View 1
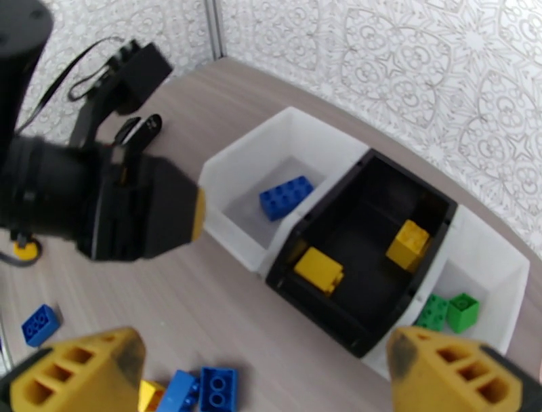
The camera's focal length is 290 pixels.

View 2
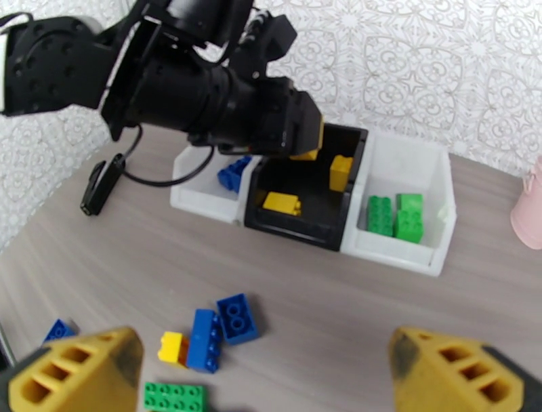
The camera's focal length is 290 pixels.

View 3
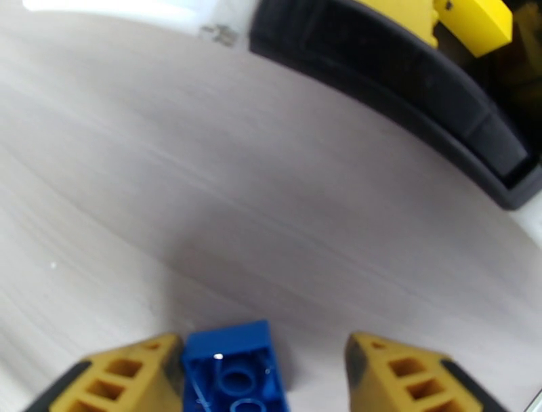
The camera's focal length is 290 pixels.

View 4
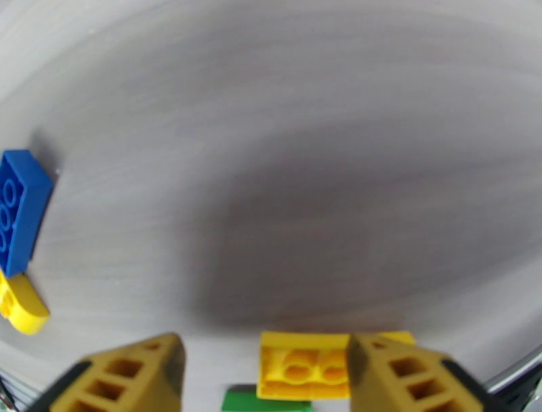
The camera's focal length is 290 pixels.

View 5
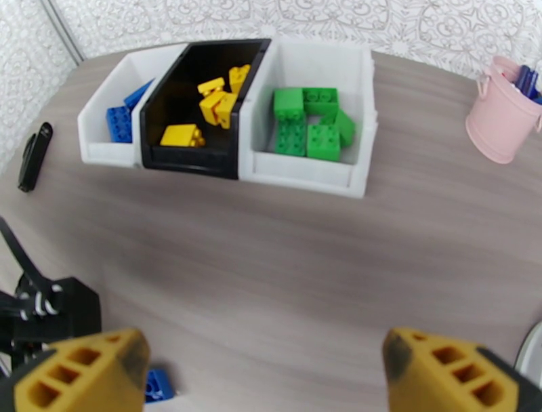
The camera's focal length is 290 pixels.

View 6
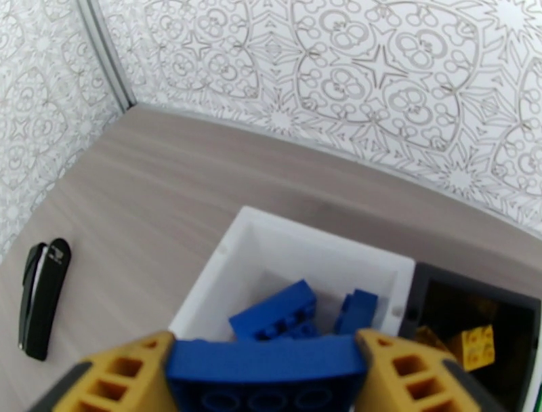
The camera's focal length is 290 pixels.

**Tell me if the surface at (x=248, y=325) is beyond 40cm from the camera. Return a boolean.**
false

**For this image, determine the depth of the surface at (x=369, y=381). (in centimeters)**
6.0cm

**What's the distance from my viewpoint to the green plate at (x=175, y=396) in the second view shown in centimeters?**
21.3cm

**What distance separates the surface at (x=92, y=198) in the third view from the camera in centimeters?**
10.0cm

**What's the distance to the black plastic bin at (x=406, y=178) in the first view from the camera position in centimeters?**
27.6cm

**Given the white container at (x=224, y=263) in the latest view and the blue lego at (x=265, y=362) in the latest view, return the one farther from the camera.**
the white container

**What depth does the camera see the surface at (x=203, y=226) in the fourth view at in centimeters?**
10.4cm

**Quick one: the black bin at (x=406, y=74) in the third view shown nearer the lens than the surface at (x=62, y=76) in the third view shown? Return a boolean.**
true

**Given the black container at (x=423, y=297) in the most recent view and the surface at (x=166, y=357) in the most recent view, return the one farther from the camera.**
the black container at (x=423, y=297) in the most recent view

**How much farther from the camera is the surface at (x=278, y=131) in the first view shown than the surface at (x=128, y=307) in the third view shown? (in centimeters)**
24.6cm

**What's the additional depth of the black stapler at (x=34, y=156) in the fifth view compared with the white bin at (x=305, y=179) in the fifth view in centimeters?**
12.3cm

